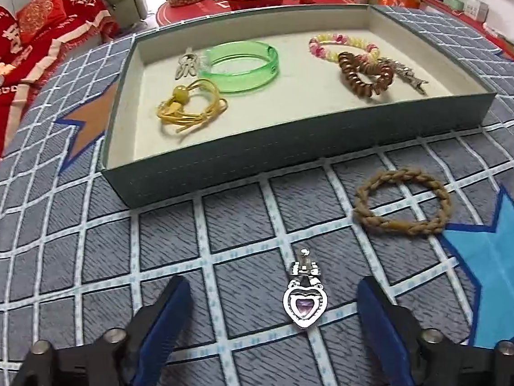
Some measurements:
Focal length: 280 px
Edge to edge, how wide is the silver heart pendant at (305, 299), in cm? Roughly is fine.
Best guess: 2 cm.

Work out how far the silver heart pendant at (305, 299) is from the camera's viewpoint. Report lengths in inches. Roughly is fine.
Around 5 in.

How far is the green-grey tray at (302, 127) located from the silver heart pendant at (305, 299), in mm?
Looks like 83 mm.

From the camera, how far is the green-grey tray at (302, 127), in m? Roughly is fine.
I'd estimate 0.14 m.

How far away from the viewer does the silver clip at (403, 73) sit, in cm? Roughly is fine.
21 cm.

